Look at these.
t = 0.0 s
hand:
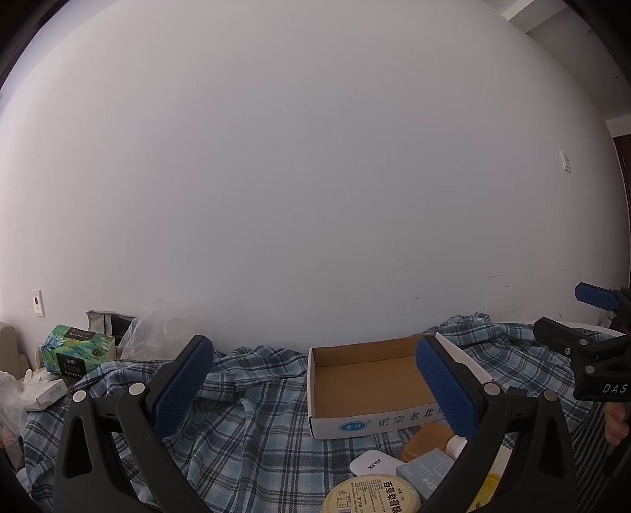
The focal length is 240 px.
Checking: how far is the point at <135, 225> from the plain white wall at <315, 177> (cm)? Around 42.8 cm
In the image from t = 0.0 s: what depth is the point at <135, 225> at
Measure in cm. Around 44.2 cm
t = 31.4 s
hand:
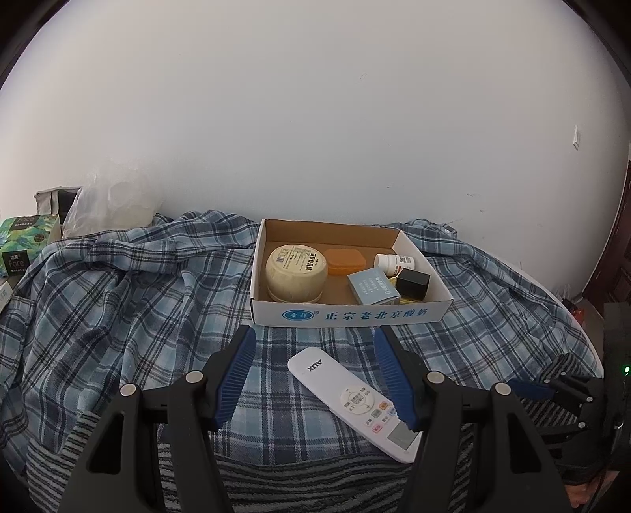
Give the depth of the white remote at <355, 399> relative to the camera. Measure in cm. Around 17.6 cm
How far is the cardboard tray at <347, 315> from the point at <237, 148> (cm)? Around 32.1 cm
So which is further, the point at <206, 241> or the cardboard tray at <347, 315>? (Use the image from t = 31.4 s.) The point at <206, 241>
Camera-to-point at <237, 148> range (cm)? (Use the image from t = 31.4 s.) Around 36.2 cm
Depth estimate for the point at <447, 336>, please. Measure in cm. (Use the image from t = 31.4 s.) Around 26.6 cm
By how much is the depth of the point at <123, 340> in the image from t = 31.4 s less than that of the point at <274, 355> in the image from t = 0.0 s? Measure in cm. 22.1 cm
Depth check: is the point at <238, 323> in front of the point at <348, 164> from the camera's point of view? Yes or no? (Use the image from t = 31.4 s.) Yes
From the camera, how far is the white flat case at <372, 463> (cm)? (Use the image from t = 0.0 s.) Around 16.0 cm
